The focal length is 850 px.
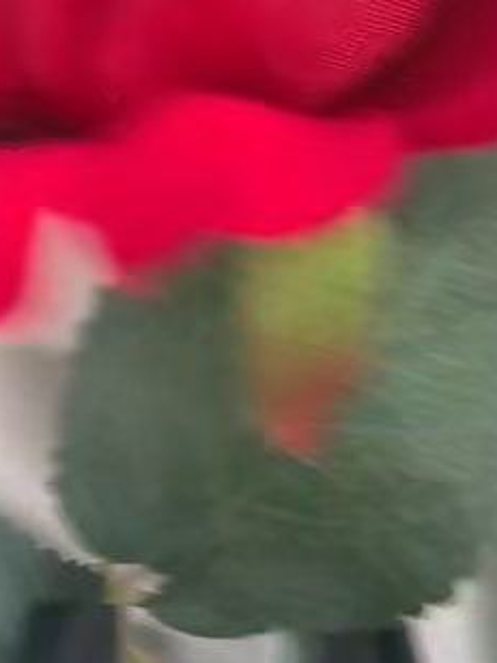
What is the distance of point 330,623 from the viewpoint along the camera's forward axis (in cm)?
9.3

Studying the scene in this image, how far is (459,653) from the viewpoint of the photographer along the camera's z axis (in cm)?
12.4

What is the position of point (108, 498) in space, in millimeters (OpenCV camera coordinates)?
(-15, 18, 95)

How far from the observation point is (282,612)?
0.308 ft

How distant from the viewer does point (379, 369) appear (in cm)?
8.3

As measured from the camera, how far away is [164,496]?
0.09m

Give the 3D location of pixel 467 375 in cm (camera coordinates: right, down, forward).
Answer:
(2.1, 0.4, 8.5)

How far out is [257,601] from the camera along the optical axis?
9.4 centimetres

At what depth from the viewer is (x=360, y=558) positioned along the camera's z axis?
89 mm

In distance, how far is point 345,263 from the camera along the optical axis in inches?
3.21

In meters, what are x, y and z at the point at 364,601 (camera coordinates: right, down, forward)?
(0.012, 0.027, 0.091)

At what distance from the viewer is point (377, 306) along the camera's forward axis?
0.271 ft
